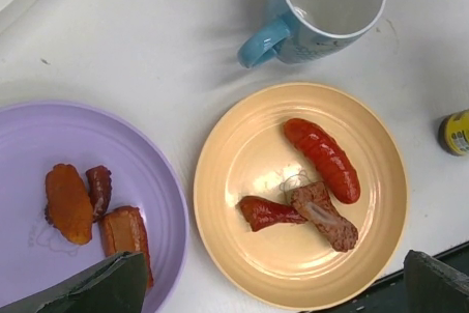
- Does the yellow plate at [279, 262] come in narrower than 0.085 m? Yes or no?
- No.
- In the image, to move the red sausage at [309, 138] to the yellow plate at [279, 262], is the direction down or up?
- Down.
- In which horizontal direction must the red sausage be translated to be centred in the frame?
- Left.
